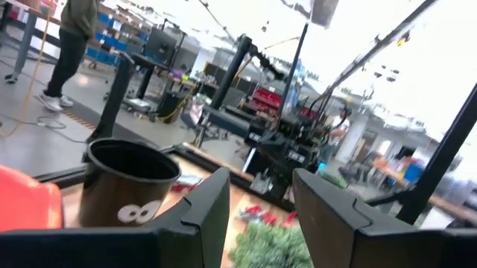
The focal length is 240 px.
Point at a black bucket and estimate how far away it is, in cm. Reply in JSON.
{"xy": [131, 190], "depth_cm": 32.9}
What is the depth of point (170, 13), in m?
4.716
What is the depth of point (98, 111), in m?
3.643
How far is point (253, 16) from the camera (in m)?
4.379
